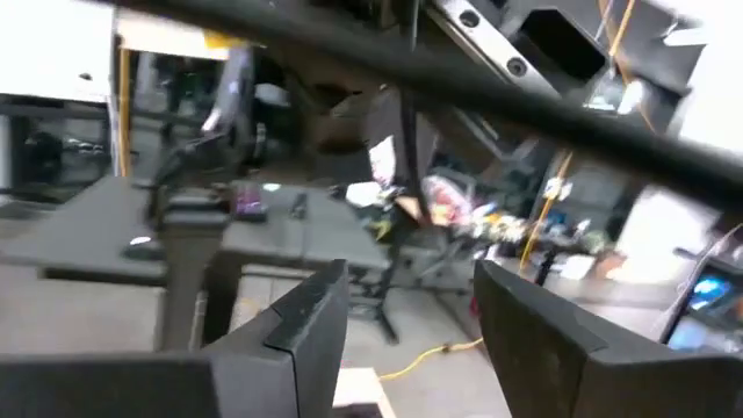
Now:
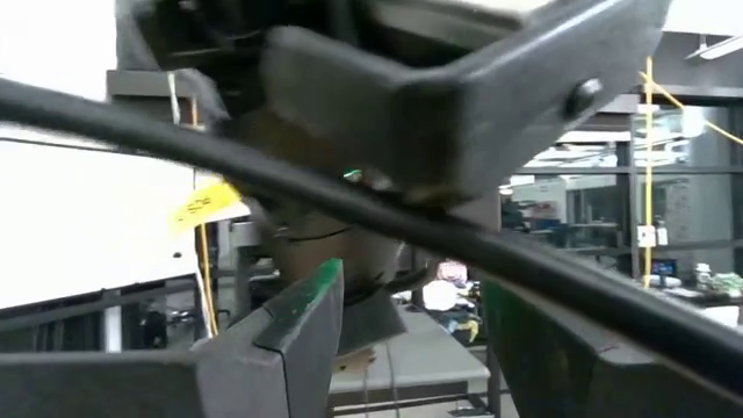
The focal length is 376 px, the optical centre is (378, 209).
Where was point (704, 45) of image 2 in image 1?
[673, 26]
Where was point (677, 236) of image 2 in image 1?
[575, 194]
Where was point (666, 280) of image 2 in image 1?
[551, 229]
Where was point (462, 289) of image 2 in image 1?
[384, 191]
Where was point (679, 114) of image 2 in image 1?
[623, 87]
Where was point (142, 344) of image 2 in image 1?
[28, 164]
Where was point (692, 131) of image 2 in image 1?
[626, 107]
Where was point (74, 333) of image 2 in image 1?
out of view
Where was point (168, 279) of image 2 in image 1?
[70, 101]
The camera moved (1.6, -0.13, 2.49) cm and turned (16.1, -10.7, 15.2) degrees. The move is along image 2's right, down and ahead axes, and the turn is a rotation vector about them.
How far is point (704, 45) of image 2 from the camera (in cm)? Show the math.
Same point in image 1: (673, 26)
Lens distortion: small
With the camera's turn undone = (673, 26) rotated by (-16.1, 10.7, -15.2) degrees = (705, 45)
Parallax in x = 705 - 704 = 1 px, too small to triangulate
Depth ≈ 359.4 cm
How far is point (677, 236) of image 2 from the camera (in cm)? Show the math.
Same point in image 1: (575, 194)
Lens distortion: small
With the camera's turn undone = (575, 194) rotated by (-16.1, 10.7, -15.2) degrees = (679, 236)
Parallax in x = 679 - 677 = 2 px, too small to triangulate
Depth ≈ 398.0 cm
